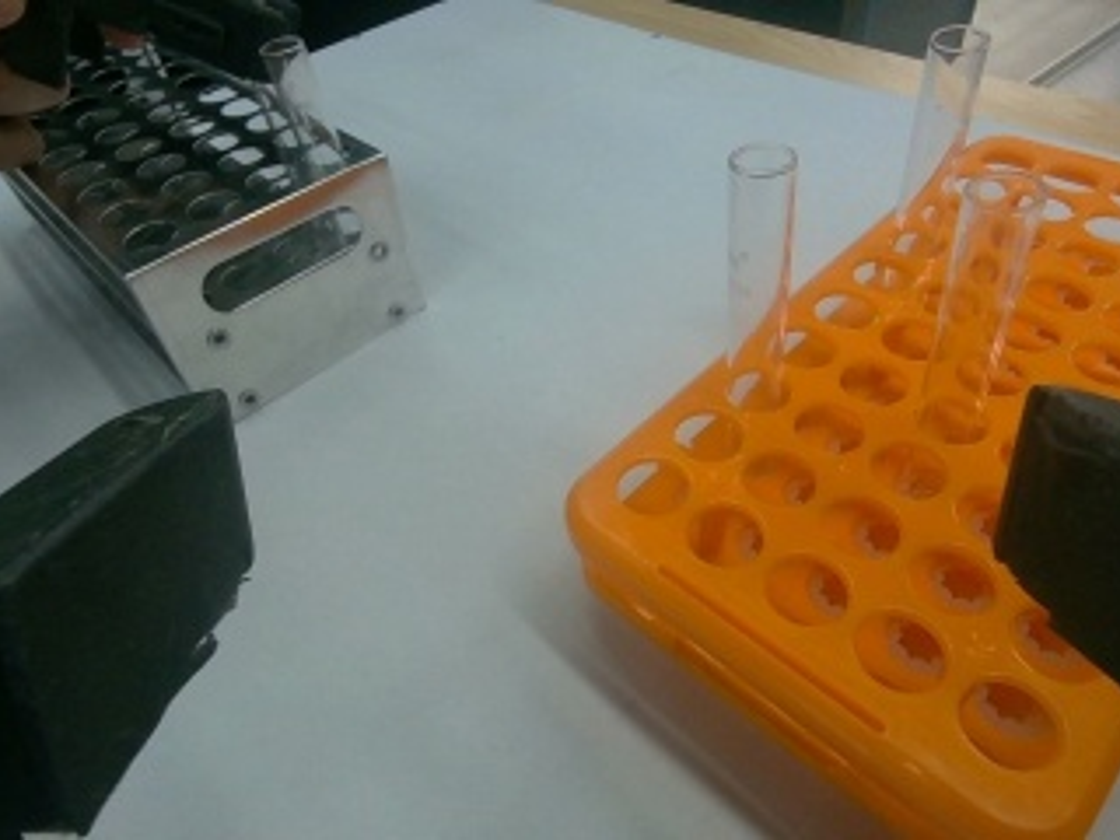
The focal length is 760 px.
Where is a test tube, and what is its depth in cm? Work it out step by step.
Pixel: (764, 162)
Edge pixels: (731, 275), (790, 276)
Span in the image = sqrt((790 - 731)**2 + (276 - 275)**2) = 59 px
Actual span ~ 1.4 cm
Depth = focal length * actual span / span in the image = 760 * 1.4 / 59 = 18.0 cm
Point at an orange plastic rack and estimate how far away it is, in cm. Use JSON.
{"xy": [782, 519], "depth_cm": 18.1}
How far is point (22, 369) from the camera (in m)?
0.33
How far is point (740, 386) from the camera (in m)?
0.21
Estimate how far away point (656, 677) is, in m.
0.21
